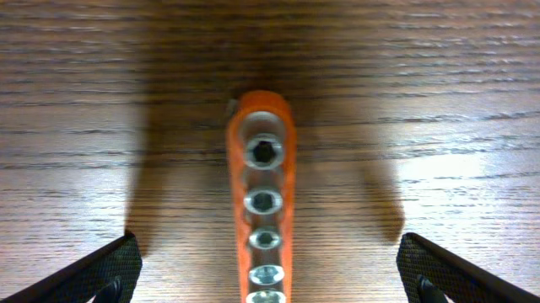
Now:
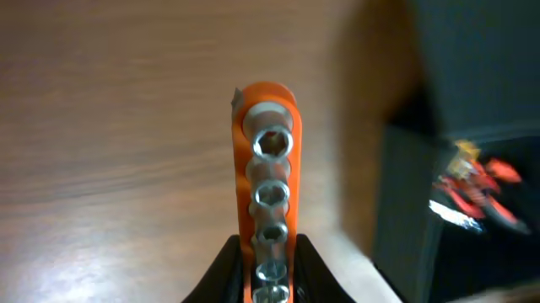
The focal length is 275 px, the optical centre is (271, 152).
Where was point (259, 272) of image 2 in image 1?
moved
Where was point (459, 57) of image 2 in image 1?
out of view
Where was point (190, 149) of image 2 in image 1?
[374, 71]
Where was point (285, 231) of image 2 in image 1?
moved
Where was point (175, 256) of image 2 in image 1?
out of view
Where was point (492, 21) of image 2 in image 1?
out of view
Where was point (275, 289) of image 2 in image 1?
moved
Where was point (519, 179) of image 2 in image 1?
out of view
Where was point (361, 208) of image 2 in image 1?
out of view
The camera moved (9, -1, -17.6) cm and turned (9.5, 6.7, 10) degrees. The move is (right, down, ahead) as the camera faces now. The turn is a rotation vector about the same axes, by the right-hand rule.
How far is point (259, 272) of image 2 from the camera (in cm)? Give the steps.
Same point in image 1: it moved, so can't triangulate
Depth: about 8.1 cm
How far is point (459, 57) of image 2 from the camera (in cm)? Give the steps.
Same point in image 1: out of view, so can't triangulate
Depth: about 21.6 cm
